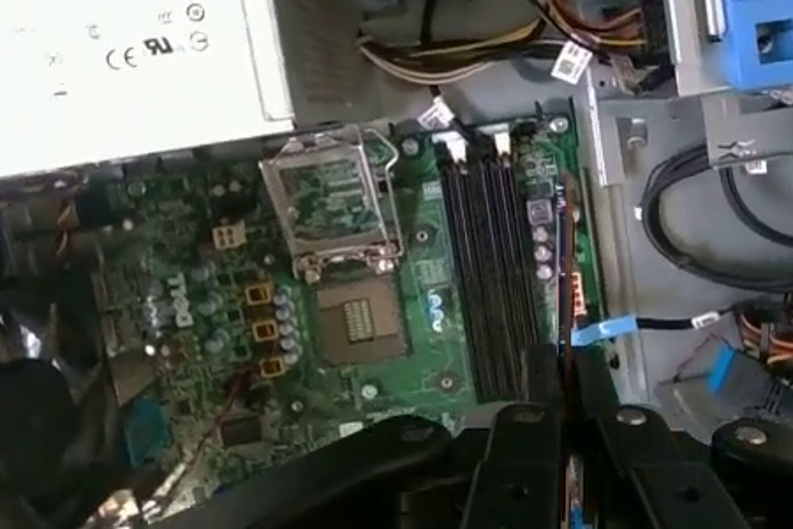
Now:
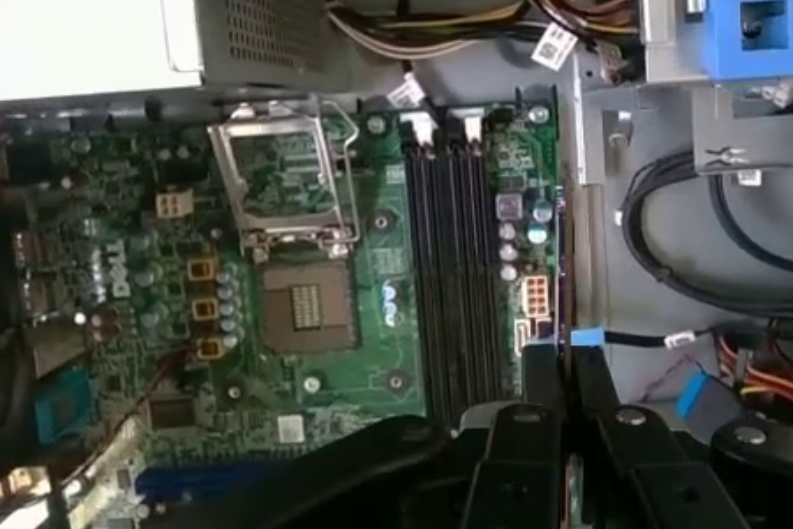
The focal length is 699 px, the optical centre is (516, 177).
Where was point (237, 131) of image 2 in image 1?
[285, 163]
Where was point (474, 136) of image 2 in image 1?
[504, 150]
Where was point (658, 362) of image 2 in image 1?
[685, 343]
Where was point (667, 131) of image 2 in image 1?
[676, 130]
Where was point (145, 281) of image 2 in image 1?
[207, 309]
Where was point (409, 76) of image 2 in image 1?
[438, 99]
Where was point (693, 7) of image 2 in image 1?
[714, 30]
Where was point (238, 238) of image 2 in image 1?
[291, 262]
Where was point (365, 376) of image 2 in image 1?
[418, 380]
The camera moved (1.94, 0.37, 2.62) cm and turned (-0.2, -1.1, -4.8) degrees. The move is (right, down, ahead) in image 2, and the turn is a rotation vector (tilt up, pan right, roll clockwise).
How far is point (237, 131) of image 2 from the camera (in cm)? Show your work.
In image 1: (285, 163)
Lens distortion: small
Corrected for the turn = (285, 163) rotated by (0.2, 1.1, 4.8) degrees = (302, 142)
Parallax in x = 302 - 237 = 65 px
Pixels from centre = 302 - 516 = -214 px
Depth = (focal length × move right - pixels from centre × move ahead) / parallax = (699 × 1.94 - (-214) × 2.62) / 65 = (1356.06 - (-560.68)) / 65 = 1916.74 / 65 = 29.5 cm
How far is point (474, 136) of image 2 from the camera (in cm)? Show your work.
In image 1: (504, 150)
Lens distortion: small
Corrected for the turn = (504, 150) rotated by (0.2, 1.1, 4.8) degrees = (520, 147)
Parallax in x = 520 - 474 = 46 px
Pixels from centre = 520 - 516 = 4 px
Depth = (focal length × move right - pixels from centre × move ahead) / parallax = (699 × 1.94 - 4 × 2.62) / 46 = (1356.06 - 10.48) / 46 = 1345.58 / 46 = 29.3 cm
